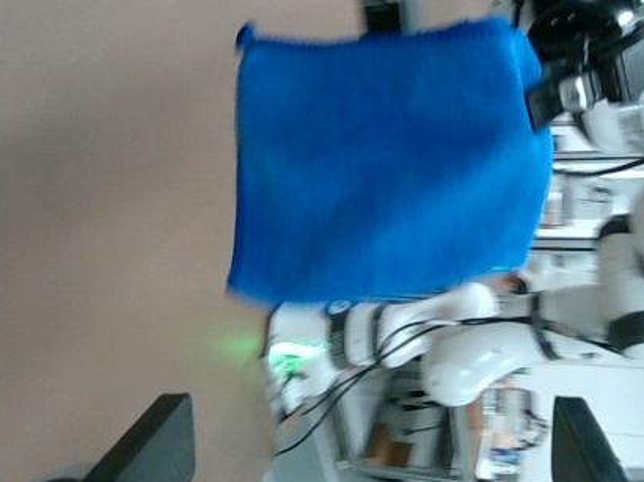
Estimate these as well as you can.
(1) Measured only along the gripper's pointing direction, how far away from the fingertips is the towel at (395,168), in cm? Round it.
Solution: 19 cm.
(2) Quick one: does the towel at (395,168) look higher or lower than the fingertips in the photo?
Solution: Higher.
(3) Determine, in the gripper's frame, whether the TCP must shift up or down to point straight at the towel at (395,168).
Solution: Up.
